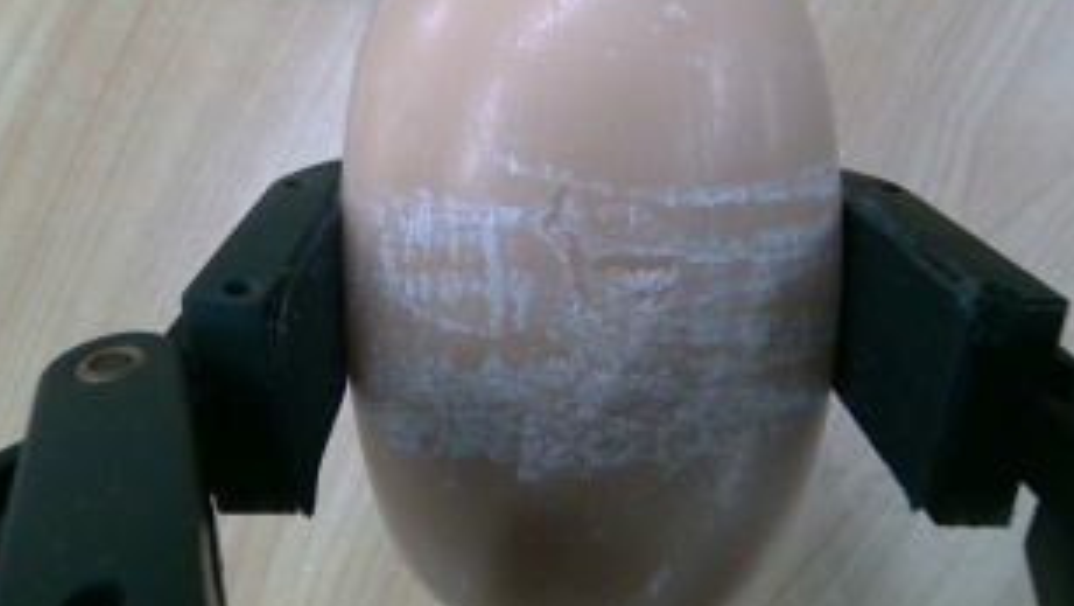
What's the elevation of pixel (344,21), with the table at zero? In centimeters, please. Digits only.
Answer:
0.0
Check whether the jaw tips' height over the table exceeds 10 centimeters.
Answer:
No.
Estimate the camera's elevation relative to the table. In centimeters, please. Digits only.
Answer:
16.8
